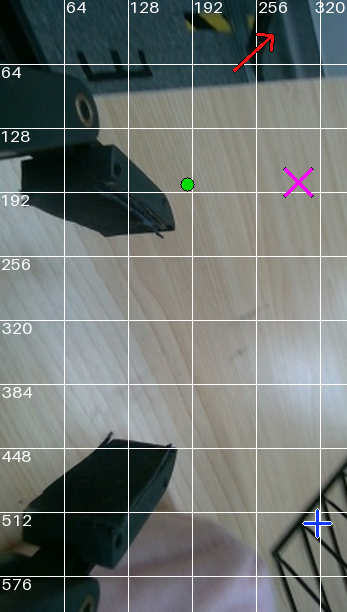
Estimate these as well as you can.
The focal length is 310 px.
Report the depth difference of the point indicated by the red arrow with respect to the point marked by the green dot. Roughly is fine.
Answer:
0.94 m.
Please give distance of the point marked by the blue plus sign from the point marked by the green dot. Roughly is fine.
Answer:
0.28 m.
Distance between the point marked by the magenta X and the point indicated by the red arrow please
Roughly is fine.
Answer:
1.28 m.
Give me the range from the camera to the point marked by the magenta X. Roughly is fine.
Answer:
0.25 m.
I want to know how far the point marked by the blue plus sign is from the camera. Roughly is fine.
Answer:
0.25 m.
